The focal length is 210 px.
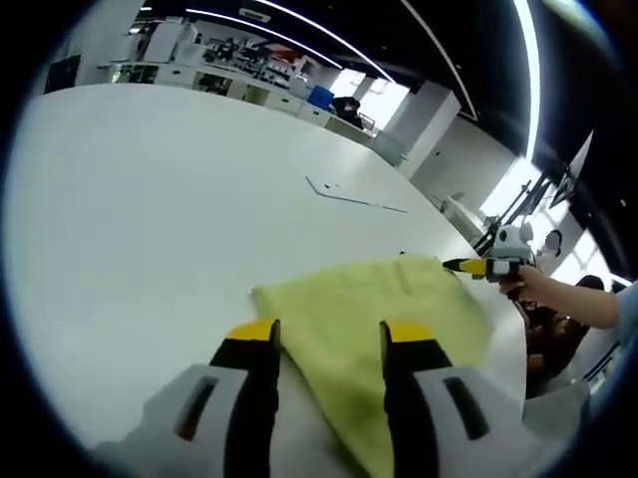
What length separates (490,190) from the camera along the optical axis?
3552 mm

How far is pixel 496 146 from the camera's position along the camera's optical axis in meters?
3.33

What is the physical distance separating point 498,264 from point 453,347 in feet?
0.57

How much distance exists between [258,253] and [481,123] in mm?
5594

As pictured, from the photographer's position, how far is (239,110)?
50.4 centimetres

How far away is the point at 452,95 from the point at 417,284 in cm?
461.9

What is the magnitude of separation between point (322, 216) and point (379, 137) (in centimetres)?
288.6

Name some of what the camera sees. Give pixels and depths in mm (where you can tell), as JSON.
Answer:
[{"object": "yellow-green garment", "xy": [388, 308], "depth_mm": 200}, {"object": "white table", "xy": [149, 198]}]

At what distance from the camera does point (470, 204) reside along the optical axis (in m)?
3.91

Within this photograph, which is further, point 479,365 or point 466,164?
point 466,164

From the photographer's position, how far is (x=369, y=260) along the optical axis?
257mm

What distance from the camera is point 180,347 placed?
8.7cm

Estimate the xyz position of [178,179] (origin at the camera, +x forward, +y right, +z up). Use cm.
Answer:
(18.5, -16.6, 6.0)

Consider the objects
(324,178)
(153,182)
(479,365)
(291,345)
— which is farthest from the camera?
(324,178)

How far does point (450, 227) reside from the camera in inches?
28.48

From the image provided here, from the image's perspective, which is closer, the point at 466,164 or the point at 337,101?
the point at 337,101

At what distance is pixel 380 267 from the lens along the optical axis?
250 mm

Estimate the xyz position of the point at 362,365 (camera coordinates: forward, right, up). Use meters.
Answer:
(0.135, 0.026, -0.100)
